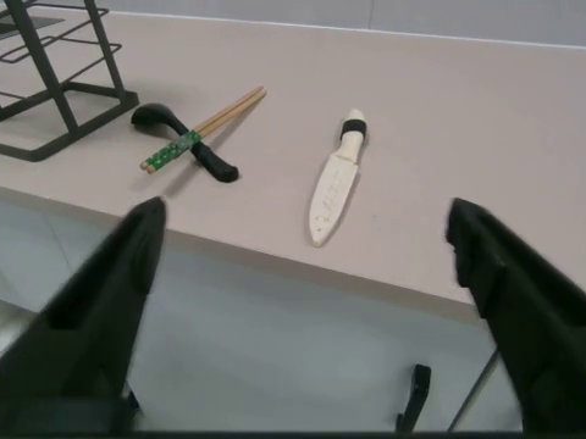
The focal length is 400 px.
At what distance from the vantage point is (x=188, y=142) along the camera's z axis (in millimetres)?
337

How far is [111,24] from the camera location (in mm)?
773

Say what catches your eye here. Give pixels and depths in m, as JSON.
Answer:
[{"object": "knife", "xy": [335, 183], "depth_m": 0.318}]

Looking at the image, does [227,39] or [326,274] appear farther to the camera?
[227,39]

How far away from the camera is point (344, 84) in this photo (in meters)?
0.512

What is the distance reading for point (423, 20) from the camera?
69.8 centimetres

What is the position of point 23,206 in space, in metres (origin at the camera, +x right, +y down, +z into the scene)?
(-0.228, -0.011, 0.327)

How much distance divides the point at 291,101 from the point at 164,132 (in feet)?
0.504

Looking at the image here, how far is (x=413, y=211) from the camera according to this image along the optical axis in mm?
306

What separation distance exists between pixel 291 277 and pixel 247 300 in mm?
72

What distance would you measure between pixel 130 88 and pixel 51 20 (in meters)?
0.493

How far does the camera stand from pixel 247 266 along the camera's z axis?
279 millimetres

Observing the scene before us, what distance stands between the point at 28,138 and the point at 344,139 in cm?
31.2

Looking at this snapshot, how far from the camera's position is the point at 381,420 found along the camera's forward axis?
1.267 ft

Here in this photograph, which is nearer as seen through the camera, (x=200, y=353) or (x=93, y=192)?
(x=93, y=192)

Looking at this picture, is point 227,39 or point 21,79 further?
point 227,39

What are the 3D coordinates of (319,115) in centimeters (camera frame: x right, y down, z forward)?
(2.8, -11.5, 43.8)

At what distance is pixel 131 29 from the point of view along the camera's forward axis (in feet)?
2.402
